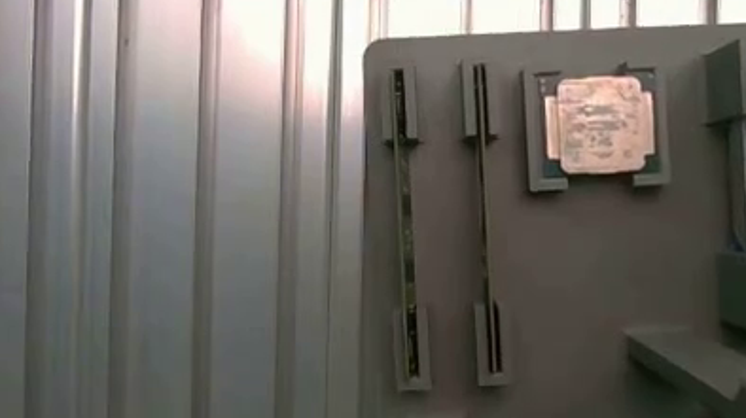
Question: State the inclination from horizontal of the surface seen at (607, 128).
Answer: Roughly 1 deg.

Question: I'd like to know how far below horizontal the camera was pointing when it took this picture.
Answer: Roughly 86 deg.

